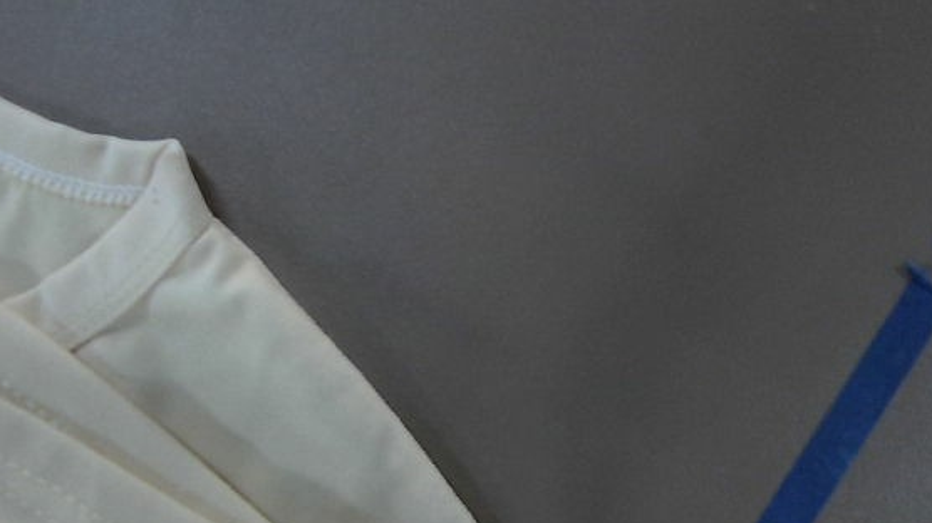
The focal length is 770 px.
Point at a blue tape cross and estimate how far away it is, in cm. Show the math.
Location: (889, 361)
Edge pixels: (788, 473), (828, 497)
Apparent size = sqrt((828 - 788)^2 + (497 - 473)^2) = 47 px
Real size: about 1.0 cm
Distance = focal length * real size / apparent size = 770 * 1.0 / 47 = 16.4 cm
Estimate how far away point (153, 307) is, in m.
0.182
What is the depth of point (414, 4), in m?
0.188
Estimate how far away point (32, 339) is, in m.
0.181
